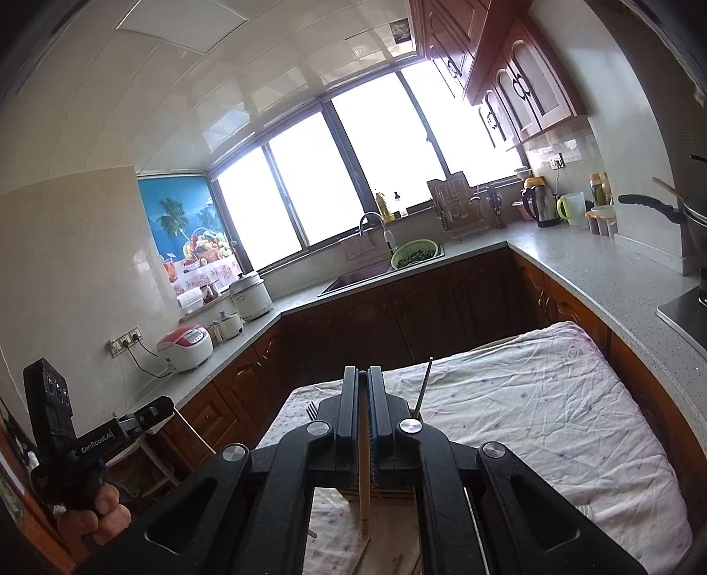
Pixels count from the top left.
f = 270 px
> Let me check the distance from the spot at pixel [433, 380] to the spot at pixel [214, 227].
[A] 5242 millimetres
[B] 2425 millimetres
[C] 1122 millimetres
B
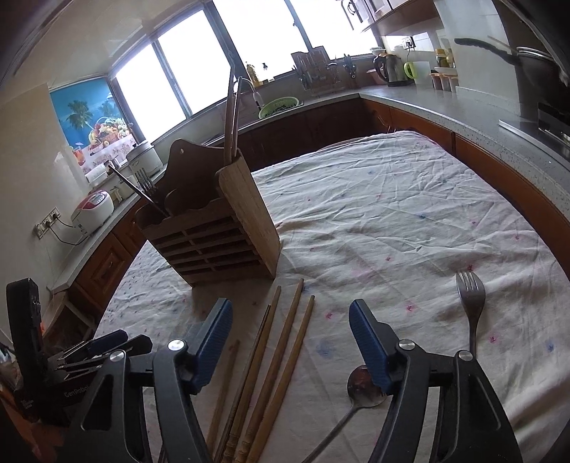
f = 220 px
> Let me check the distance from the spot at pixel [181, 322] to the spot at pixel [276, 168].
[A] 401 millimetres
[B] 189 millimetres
A
